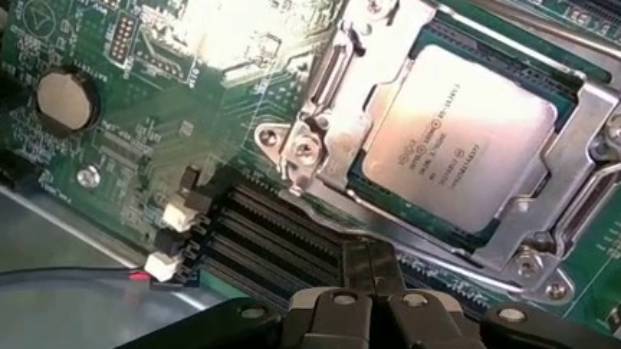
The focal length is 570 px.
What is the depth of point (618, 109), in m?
0.137
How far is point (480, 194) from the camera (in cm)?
15.1
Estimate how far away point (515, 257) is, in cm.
15.6
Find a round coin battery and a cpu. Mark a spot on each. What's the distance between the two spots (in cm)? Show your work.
Round coin battery: pixel (65, 98), depth ≈ 18.2 cm
Cpu: pixel (459, 137), depth ≈ 14.8 cm
Offset in the image plane ≈ 11.9 cm
Depth offset = 18.2 − 14.8 = 3.4 cm
Distance = √(offset in the image plane² + depth offset²) = √(11.9² + 3.4²) = 12.4 cm
